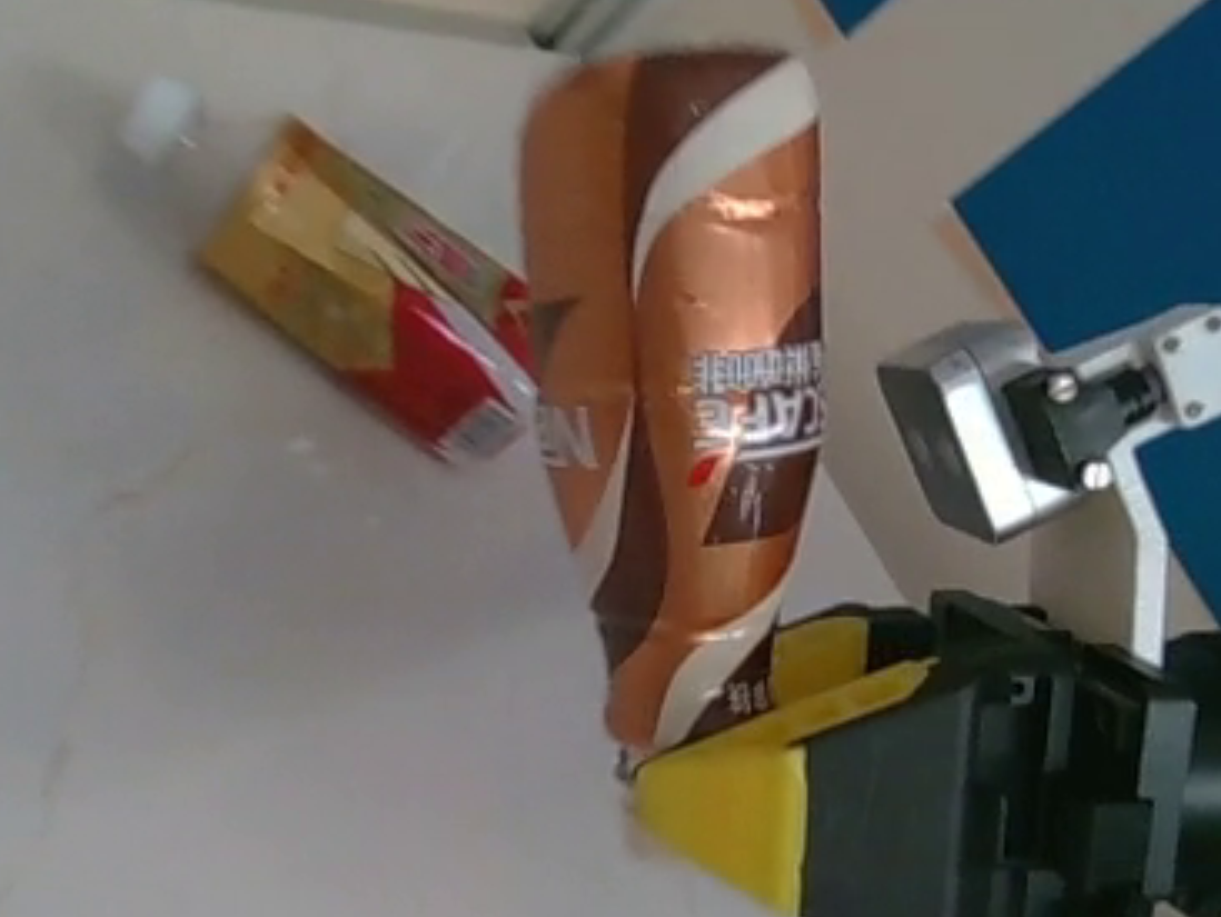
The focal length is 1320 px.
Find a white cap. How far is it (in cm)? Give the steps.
Pixel: (165, 115)
Opposite edges: (145, 161), (183, 84)
Size in pixels = √((183 - 145)² + (161 - 84)²) = 86 px
Physical size ≈ 3.0 cm
Distance from the camera = focal length · physical size / size in pixels = 1320 · 3.0 / 86 = 46.0 cm
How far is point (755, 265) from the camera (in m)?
0.245
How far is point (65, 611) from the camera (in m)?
0.396
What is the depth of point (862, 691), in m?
0.266
